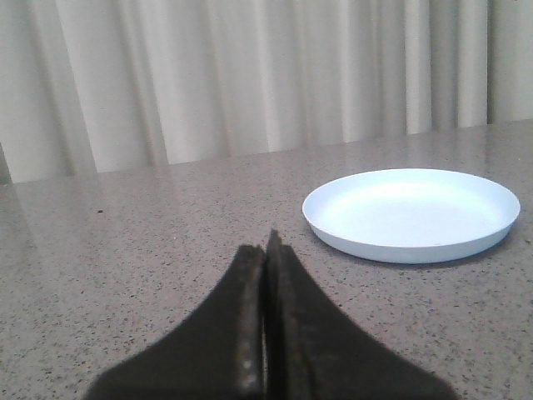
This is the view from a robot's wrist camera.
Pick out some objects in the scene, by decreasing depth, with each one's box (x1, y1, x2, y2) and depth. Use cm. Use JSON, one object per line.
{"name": "white curtain", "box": [0, 0, 533, 182], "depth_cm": 66.2}
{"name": "white plate", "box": [302, 168, 520, 263], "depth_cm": 39.7}

